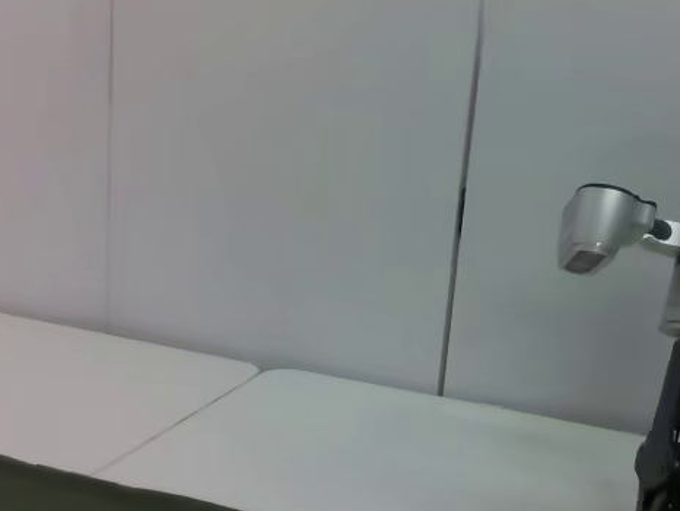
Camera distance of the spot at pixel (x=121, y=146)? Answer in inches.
38 inches
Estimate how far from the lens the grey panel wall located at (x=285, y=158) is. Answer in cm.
89 centimetres
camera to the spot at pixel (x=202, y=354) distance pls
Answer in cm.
95 centimetres
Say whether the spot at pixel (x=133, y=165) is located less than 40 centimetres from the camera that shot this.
no
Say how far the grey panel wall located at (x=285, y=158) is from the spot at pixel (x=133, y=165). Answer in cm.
17 centimetres
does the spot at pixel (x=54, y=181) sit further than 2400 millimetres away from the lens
no
